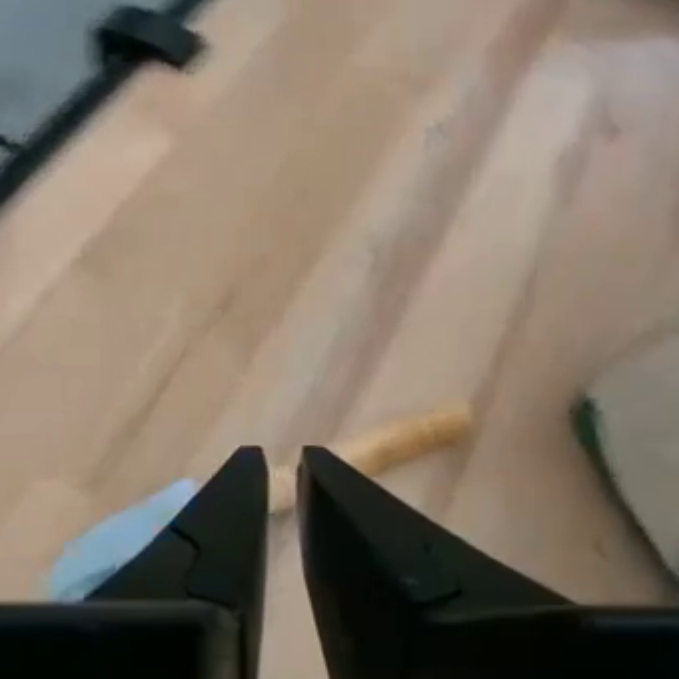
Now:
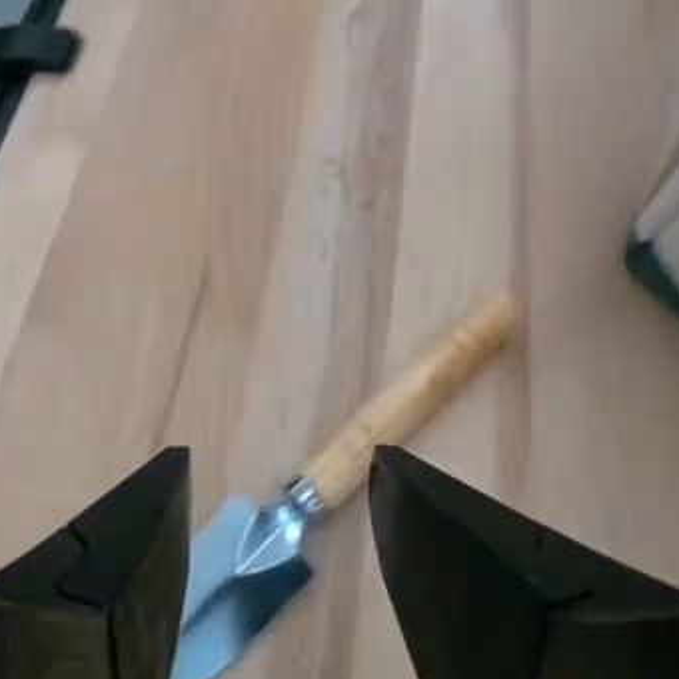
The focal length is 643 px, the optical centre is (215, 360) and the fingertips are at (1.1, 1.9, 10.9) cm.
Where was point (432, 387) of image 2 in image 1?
[378, 454]
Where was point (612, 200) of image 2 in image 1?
[579, 362]
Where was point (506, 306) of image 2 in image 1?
[465, 412]
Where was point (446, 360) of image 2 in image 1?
[401, 436]
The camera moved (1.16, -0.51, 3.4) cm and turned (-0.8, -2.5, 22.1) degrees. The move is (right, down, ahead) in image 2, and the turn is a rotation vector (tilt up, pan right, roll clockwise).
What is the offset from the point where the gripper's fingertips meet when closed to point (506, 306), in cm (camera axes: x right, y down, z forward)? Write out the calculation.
Match in image 1: (465, 412)
Lens distortion: small
With the camera's turn undone = (465, 412) rotated by (0.8, 2.5, -22.1) degrees = (497, 299)
Parallax in x = 497 - 506 = -9 px, too small to triangulate
Depth by eye ≈ 21.9 cm
Right of the camera = (x - centre x) · depth / focal length = (506 - 215) · 21.9 / 643 = 9.9 cm
Down from the camera = (y - centre y) · depth / focal length = (306 - 360) · 21.9 / 643 = -1.8 cm
From the fingertips = (right, down, depth) - fingertips = (9.9, -1.8, 21.9) - (1.1, 1.9, 10.9) = (8.8, -3.7, 11.0) cm
Would the fingertips close on that exact spot? no
